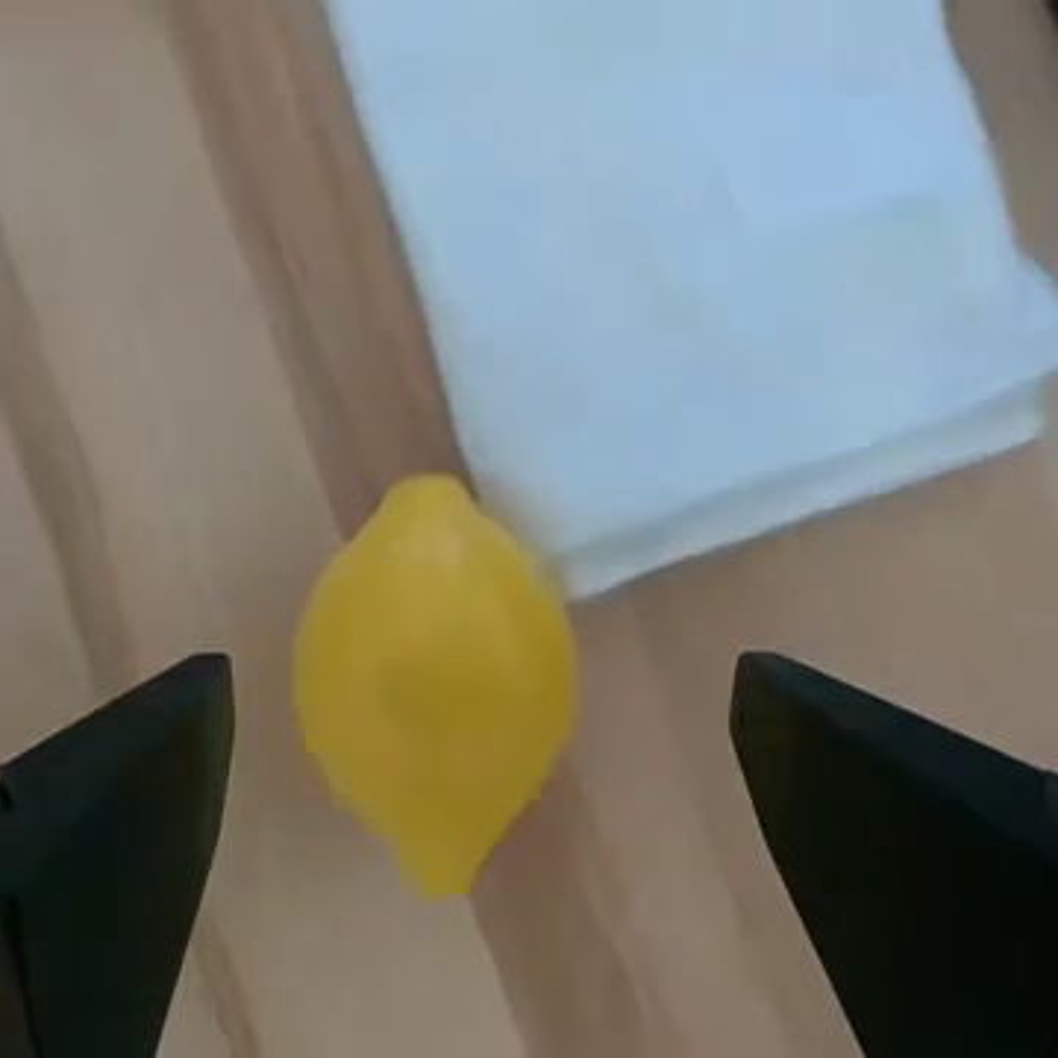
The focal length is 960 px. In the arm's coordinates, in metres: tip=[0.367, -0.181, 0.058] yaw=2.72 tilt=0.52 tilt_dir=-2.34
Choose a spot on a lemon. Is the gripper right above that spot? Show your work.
Lemon: pixel (436, 683)
Going straight down, the gripper lands at: (427, 695)
Offset right in the picture ≈ 0.001 m
Offset up in the picture ≈ 0.002 m
Picture right, in the arm's axes = (cos(yaw), sin(yaw)) = (cos(2.72), sin(2.72)) = (-0.912, 0.409)
Picture up, in the arm's axes = (-sin(yaw), cos(yaw)) = (-0.409, -0.912)
Move = offset right · picture right + offset up · picture up = 0.001 · (-0.912, 0.409) + 0.002 · (-0.409, -0.912) = (-0.002, -0.001) m
Target = tip + move = (0.367, -0.181) + (-0.002, -0.001) = (0.365, -0.182) m
Distance to move = √((-0.002)² + (-0.001)²) = 0.002 m
Lined up (within 0.02 m)? 0.002 < 0.02, so yes
